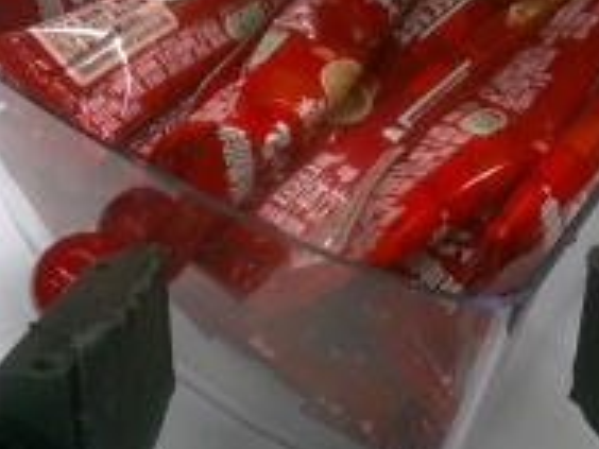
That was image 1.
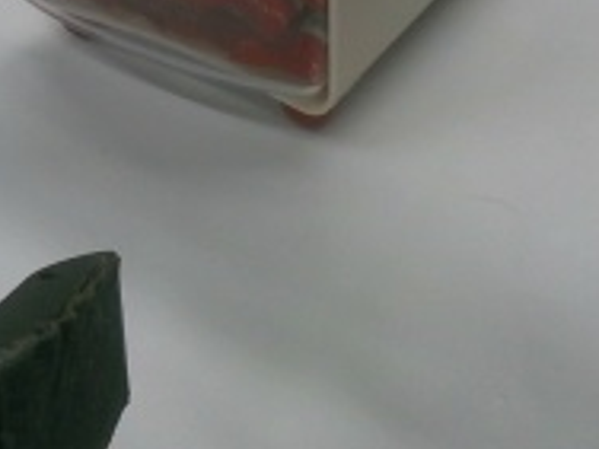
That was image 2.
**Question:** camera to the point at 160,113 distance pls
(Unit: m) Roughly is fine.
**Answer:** 0.21

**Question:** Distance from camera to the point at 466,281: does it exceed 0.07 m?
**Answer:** yes

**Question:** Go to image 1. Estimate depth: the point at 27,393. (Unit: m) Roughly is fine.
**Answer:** 0.07

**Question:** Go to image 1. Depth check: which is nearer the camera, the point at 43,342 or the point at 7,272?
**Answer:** point at 43,342

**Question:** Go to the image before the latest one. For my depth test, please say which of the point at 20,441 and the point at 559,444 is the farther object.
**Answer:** point at 559,444

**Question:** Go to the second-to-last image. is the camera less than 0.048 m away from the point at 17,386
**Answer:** no

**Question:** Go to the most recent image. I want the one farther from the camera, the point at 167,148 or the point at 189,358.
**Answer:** point at 167,148

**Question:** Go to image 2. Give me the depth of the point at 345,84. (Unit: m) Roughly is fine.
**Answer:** 0.19

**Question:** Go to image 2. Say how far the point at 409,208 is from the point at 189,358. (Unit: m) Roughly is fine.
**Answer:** 0.07

